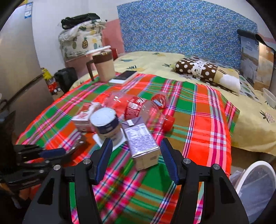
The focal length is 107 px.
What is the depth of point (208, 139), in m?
0.173
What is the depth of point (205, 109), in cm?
23.3
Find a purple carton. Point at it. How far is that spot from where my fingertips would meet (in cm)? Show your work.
Where the fingertips would meet: at (135, 143), depth ≈ 12.9 cm
Purple carton: at (142, 143), depth ≈ 13.4 cm
Ahead = object depth − fingertip depth = 13.4 − 12.9 = 0.5 cm
Right of the fingertips ≈ 0.8 cm
Down from the fingertips ≈ 0.2 cm
Distance = √(ahead² + right² + down²) = √(0.5² + 0.8² + 0.2²) = 1.0 cm
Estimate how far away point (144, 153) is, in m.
0.124
